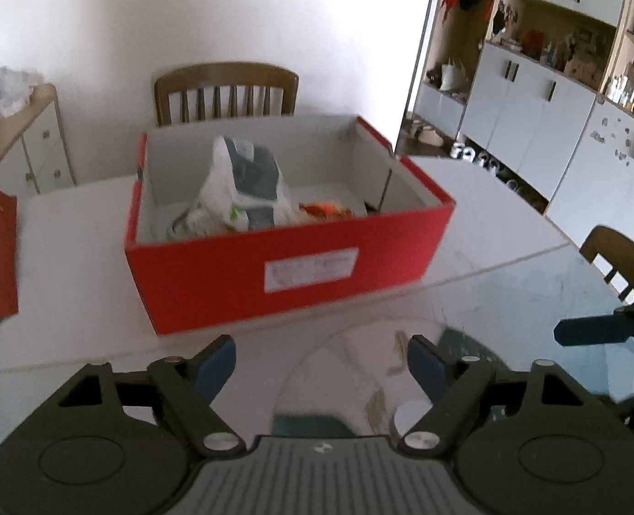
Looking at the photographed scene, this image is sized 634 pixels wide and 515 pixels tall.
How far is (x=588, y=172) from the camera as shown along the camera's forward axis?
1508 millimetres

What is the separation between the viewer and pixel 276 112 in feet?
3.47

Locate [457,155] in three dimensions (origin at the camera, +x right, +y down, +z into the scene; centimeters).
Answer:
(109.8, -79.8, 244.3)

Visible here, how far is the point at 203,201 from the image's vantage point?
27.7cm

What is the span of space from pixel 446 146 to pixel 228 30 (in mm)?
2166

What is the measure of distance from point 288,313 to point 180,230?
158mm

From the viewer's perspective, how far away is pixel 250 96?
1.02m

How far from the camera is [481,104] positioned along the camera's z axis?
2178 mm

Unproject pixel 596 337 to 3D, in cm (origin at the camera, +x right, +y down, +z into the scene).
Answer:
(16.5, 4.7, 14.9)

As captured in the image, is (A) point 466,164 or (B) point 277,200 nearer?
(B) point 277,200

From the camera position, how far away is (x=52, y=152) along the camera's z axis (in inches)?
29.90

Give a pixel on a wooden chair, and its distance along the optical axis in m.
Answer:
[225,74], 0.942 m

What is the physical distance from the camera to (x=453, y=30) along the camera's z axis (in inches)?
93.02

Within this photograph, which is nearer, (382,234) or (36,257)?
(382,234)

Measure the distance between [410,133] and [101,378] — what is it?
9.649 feet

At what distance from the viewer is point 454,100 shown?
242.1 cm

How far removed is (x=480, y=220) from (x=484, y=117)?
2.21 m

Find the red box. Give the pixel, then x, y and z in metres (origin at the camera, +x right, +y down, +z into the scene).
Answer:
(289,269), at (-0.022, 0.009, 0.275)

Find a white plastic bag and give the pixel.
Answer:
(243,186)

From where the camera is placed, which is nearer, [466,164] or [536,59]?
[466,164]
